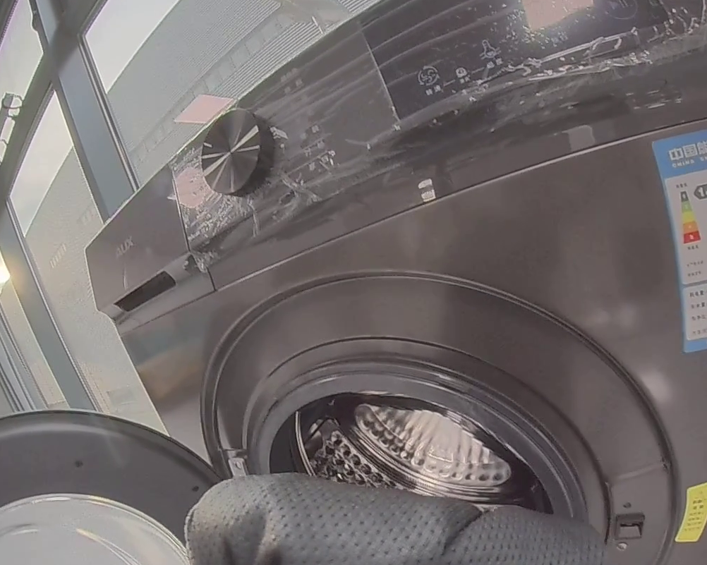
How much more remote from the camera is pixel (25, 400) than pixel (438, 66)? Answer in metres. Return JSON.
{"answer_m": 2.209}
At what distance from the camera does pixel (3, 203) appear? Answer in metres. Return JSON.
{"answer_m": 1.893}
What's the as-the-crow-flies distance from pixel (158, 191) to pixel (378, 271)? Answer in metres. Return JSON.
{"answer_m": 0.212}
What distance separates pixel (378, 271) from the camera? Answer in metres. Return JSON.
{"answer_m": 0.235}
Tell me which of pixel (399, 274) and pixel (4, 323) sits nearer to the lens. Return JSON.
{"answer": "pixel (399, 274)"}
